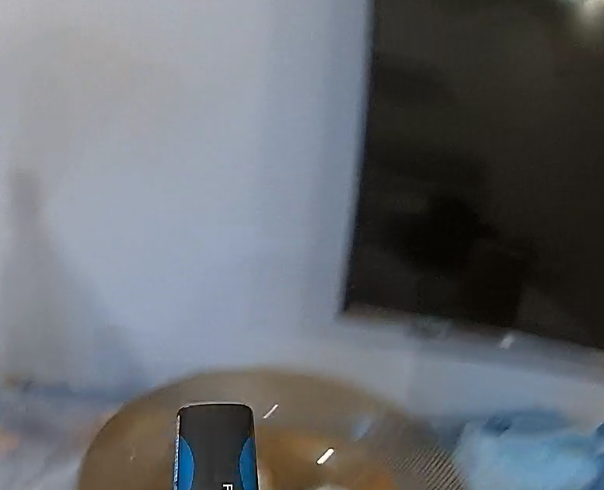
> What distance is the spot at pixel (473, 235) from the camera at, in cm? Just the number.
31.4
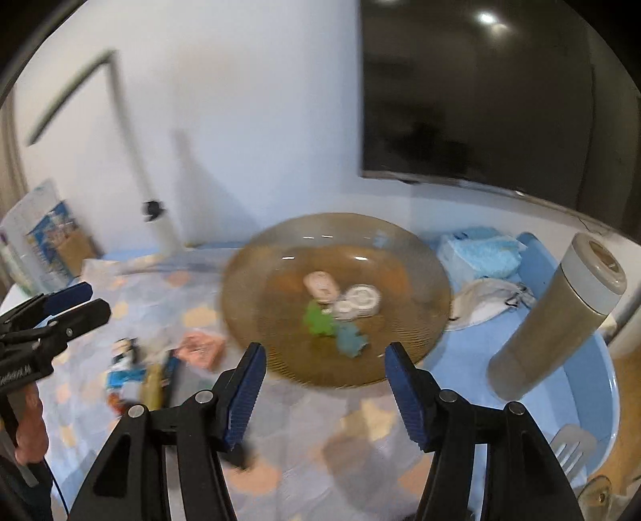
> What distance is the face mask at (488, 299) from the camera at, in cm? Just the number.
30.3
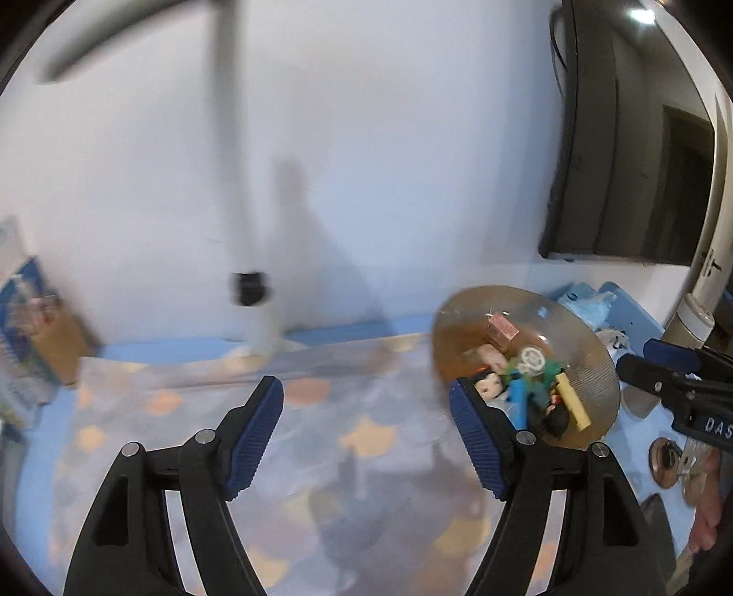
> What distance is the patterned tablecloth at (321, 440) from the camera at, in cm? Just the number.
26.4
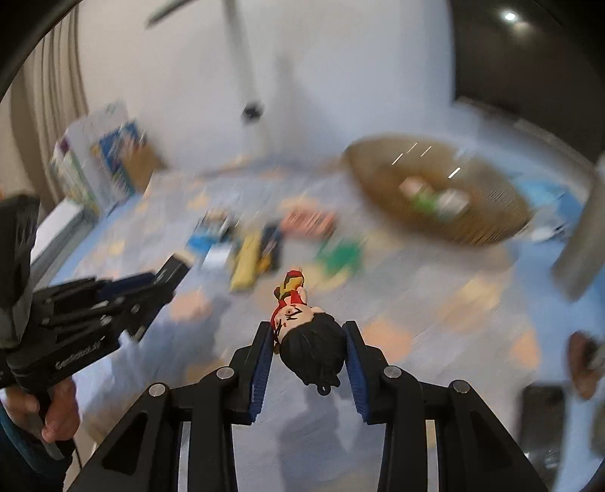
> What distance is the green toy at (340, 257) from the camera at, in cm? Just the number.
24.3
